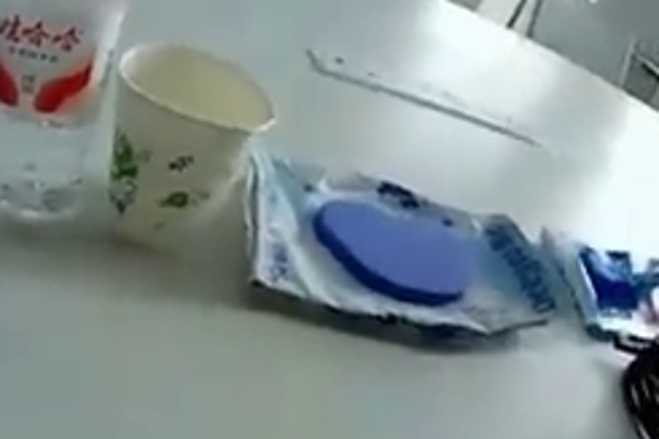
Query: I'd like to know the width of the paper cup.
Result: 5.7 centimeters
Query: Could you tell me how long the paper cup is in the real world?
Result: 8.8 centimeters
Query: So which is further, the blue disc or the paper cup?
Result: the blue disc
